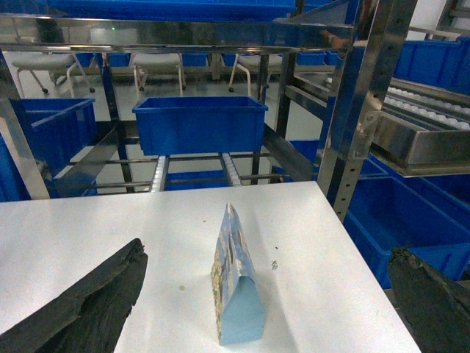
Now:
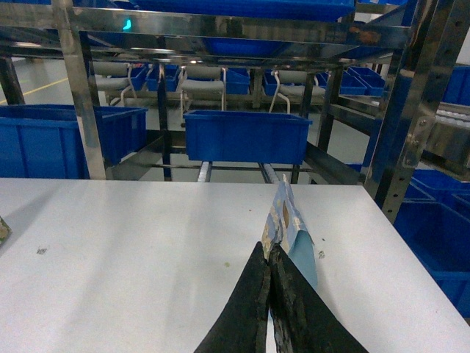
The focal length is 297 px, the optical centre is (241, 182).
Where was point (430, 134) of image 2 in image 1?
[377, 128]
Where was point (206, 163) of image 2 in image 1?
[163, 158]
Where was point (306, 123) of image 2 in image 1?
[262, 110]
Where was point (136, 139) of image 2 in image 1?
[86, 133]
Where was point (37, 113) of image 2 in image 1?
out of view
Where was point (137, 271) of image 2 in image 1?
hidden
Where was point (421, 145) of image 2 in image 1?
[369, 137]
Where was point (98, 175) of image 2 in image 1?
[39, 194]
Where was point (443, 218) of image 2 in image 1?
[395, 192]
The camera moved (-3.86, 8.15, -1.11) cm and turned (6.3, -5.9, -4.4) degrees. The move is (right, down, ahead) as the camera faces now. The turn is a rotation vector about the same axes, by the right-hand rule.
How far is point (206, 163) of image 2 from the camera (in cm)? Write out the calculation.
Same point in image 1: (163, 158)
Lens distortion: small
Corrected for the turn = (163, 158) rotated by (-6.3, 5.9, 4.4) degrees = (196, 186)
Disparity in y = 186 - 163 = 23 px
Pixels from centre = 186 - 182 = 4 px
Depth = (focal length × move down - pixels from centre × move ahead) / disparity = (297 × 8.15 - 4 × (-1.11)) / 23 = (2420.55 - (-4.44)) / 23 = 2424.99 / 23 = 105.4 cm
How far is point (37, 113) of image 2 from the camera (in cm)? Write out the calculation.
Same point in image 1: out of view, so can't triangulate
Depth ≈ 100.8 cm
